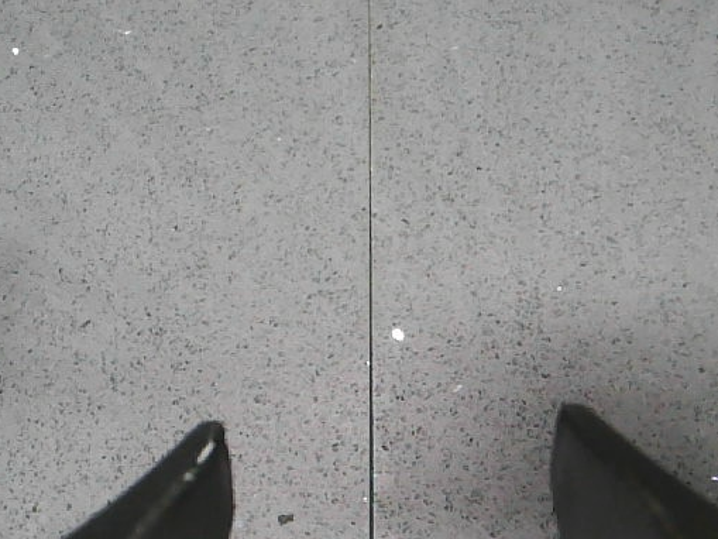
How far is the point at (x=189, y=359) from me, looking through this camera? 14.2in
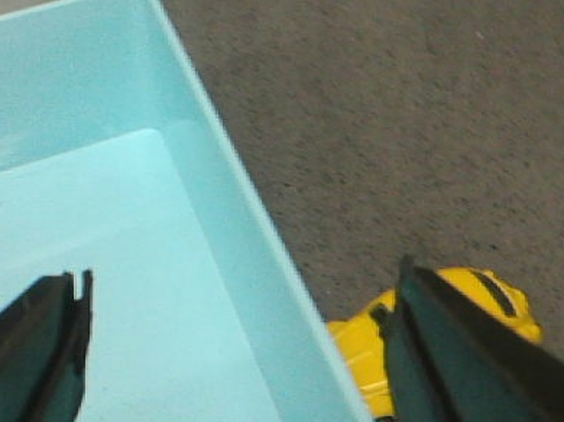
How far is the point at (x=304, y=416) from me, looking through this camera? 10.6in
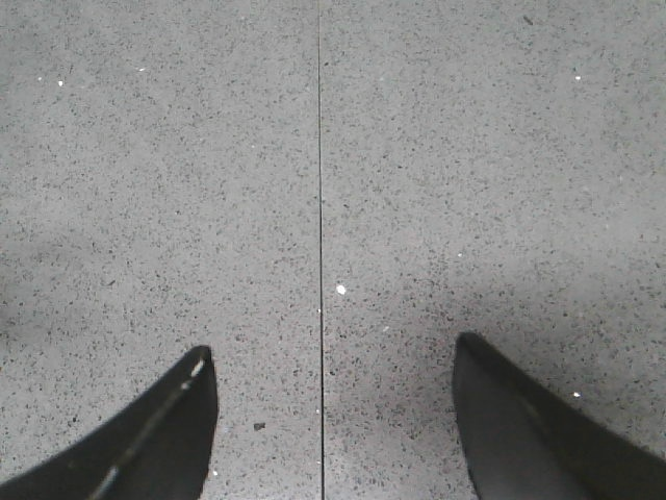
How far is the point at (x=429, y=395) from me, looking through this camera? 12.5in
